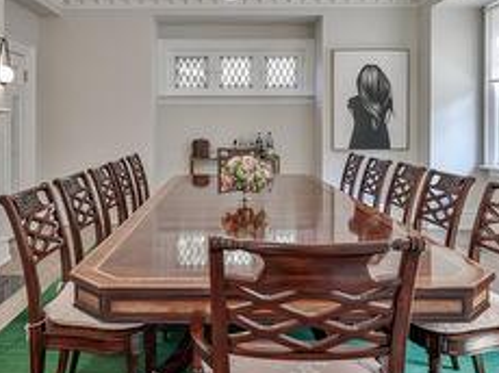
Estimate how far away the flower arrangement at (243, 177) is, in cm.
255.1
